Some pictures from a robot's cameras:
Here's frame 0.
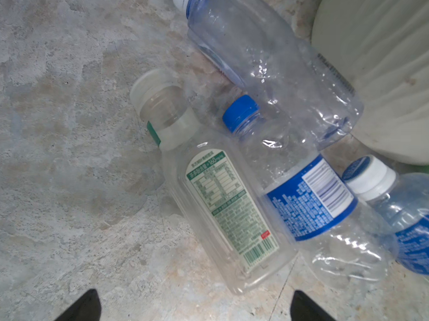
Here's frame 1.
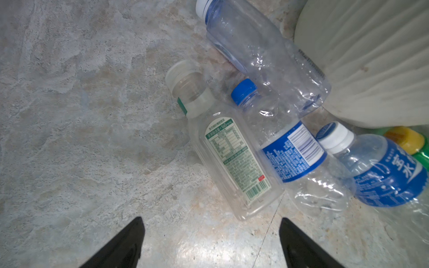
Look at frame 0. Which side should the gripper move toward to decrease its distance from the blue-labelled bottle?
Right.
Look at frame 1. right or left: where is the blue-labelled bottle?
Right.
